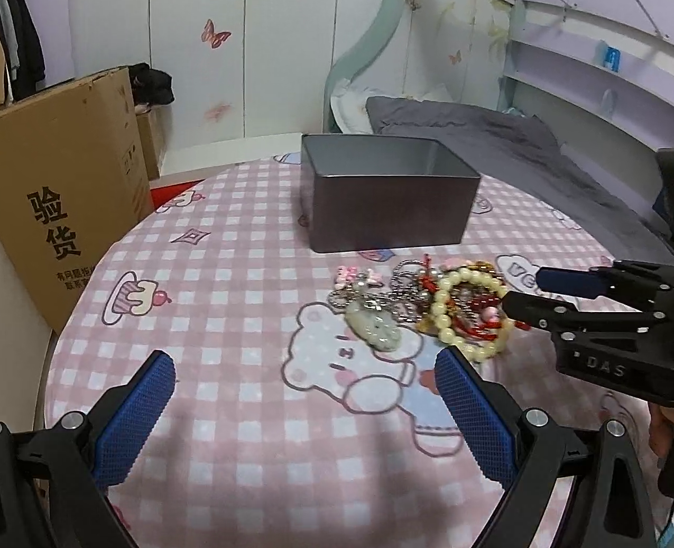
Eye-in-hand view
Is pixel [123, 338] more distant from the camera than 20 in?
No
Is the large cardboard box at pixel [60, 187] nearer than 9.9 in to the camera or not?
No
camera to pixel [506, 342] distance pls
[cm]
~20.4 cm
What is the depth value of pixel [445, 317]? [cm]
~19.9 cm
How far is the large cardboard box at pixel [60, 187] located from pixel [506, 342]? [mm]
~879 mm
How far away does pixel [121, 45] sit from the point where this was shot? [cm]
~83.8 cm
